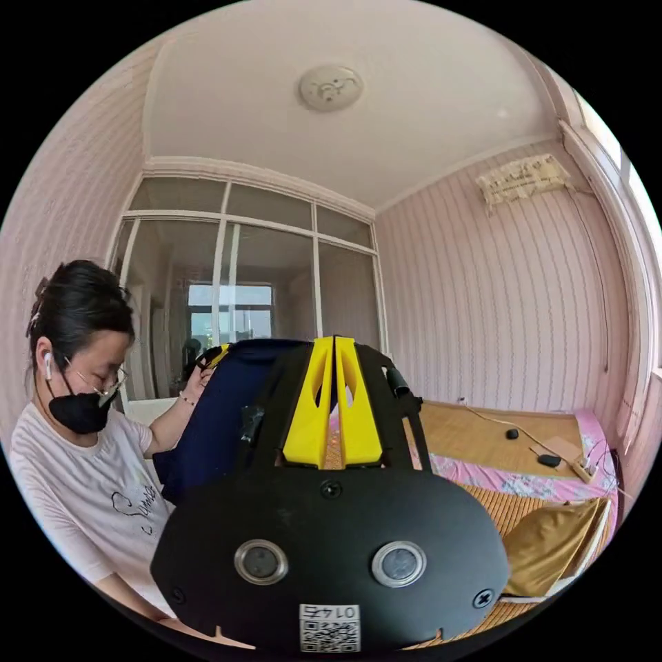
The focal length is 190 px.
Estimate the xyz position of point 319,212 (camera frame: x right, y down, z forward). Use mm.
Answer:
(-123, -1299, 1759)

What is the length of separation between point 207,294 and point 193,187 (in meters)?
0.99

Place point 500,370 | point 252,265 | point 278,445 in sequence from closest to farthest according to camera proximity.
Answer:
point 278,445
point 500,370
point 252,265

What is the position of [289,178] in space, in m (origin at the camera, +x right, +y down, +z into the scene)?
(-0.410, -1.576, 1.499)

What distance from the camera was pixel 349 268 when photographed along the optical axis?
2.00 m

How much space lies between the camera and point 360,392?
80mm

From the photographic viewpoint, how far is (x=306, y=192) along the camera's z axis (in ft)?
5.30

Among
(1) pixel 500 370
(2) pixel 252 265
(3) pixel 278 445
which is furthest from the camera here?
(2) pixel 252 265

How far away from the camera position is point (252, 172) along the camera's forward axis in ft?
4.27

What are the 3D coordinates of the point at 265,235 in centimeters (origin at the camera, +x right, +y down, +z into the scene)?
(-58.4, -91.3, 152.4)

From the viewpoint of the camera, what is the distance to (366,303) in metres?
2.11

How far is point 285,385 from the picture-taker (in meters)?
0.08

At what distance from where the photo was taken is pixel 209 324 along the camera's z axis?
1325mm

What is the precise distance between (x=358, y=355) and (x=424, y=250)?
1.96 m

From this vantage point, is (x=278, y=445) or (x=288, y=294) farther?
(x=288, y=294)

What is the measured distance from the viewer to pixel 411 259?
176.6 centimetres

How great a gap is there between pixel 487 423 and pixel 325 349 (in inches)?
57.91

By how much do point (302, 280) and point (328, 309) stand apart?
1.280 ft

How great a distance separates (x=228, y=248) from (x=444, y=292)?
6.189 feet

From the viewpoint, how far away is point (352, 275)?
2.02m

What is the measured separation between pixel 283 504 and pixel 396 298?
211.8 cm

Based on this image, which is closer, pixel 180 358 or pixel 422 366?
pixel 180 358

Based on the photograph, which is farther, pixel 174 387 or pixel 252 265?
pixel 252 265
